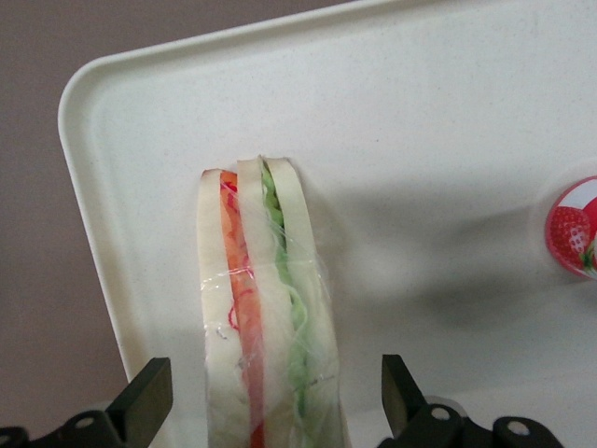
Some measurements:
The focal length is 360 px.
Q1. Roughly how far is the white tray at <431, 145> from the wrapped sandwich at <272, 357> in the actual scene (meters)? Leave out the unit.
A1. 0.121

